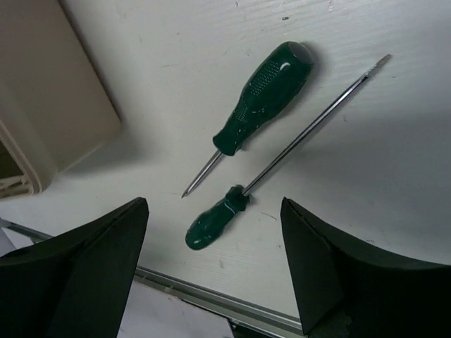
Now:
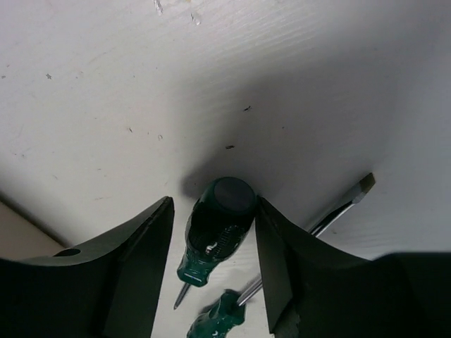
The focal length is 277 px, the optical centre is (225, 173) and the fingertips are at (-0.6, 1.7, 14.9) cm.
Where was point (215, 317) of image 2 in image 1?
[221, 203]
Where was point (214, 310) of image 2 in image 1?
[221, 199]
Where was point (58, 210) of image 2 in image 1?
[127, 77]
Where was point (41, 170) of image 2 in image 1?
[132, 31]
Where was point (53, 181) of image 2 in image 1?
[136, 43]
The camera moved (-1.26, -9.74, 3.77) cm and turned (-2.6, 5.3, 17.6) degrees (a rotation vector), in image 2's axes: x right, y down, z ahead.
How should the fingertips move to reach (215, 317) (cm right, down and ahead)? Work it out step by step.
Same point in image 1: (221, 203)
Lens distortion: small
Without the rotation = (221, 203) rotated by (2.6, -5.3, -17.6) degrees = (203, 194)
Disparity in y = 194 − 317 = -123 px
Pixels from centre = 194 − 173 = 21 px
Depth = (focal length × move down − pixels from centre × move ahead) ÷ disparity = (277 × (-9.74) − 21 × 3.77) ÷ (-123) = (-2697.98 − 79.17) ÷ (-123) = -2777.15 ÷ (-123) = 22.6 cm
Right of the camera ≈ -0.8 cm
Down from the camera ≈ 11.9 cm
From the fingertips = (right, down, depth) − fingertips = (-0.8, 11.9, 22.6) − (-0.6, 1.7, 14.9) = (-0.2, 10.2, 7.7) cm
Would closing now pinch that exact spot? no
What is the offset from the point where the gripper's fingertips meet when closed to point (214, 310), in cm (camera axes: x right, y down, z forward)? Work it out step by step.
Same point in image 1: (221, 199)
Lens distortion: small
Without the rotation = (221, 199) rotated by (2.6, -5.3, -17.6) degrees = (202, 191)
Disparity in y = 191 − 310 = -119 px
Pixels from centre = 191 − 173 = 18 px
Depth = (focal length × move down − pixels from centre × move ahead) ÷ disparity = (277 × (-9.74) − 18 × 3.77) ÷ (-119) = (-2697.98 − 67.86) ÷ (-119) = -2765.84 ÷ (-119) = 23.2 cm
Right of the camera = (x − centre x) × depth ÷ focal length = (214 − 225) × 23.2 ÷ 277 = -0.9 cm
Down from the camera = (y − centre y) × depth ÷ focal length = (310 − 173) × 23.2 ÷ 277 = 11.5 cm
From the fingertips = (right, down, depth) − fingertips = (-0.9, 11.5, 23.2) − (-0.6, 1.7, 14.9) = (-0.3, 9.8, 8.3) cm
Would closing now pinch that exact spot? no
